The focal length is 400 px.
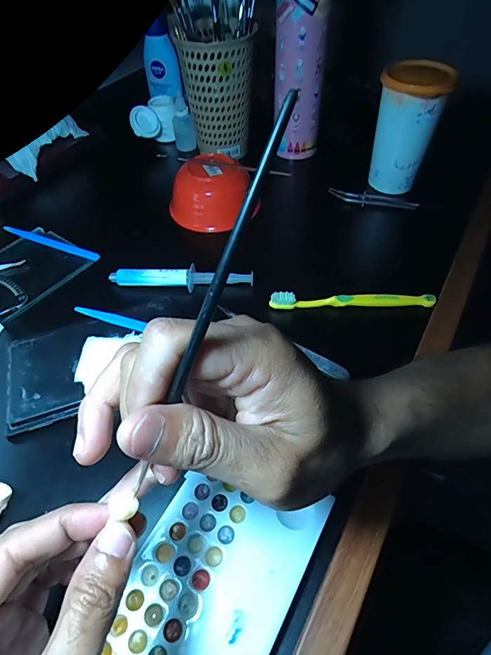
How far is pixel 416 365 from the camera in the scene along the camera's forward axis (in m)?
0.259

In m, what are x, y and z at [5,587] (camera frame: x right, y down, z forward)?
(-0.095, 0.103, 0.156)

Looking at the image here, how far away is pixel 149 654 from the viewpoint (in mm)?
214

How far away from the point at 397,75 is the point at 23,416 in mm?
487

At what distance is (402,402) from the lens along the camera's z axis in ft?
0.703

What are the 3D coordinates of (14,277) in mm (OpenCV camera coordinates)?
(-244, -53, 417)

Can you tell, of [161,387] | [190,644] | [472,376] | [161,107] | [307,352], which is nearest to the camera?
[161,387]

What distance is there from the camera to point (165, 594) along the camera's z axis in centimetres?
23.2

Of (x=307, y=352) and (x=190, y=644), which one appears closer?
(x=190, y=644)

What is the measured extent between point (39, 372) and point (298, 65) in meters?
0.439

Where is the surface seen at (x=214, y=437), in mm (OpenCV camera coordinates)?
(-11, 40, 145)

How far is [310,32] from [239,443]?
1.572 feet

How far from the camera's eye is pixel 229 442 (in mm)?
147

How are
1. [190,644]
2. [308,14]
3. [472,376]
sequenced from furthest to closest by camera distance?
[308,14] > [472,376] > [190,644]

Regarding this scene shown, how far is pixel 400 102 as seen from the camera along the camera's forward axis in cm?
41.5

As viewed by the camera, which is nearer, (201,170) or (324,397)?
(324,397)

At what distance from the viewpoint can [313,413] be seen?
159 millimetres

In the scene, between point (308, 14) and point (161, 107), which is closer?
point (308, 14)

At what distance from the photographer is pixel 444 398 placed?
229 millimetres

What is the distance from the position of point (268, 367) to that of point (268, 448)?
1.23 inches

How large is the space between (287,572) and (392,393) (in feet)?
0.406

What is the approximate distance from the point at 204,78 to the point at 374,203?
0.251 metres

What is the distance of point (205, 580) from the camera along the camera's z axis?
0.773ft
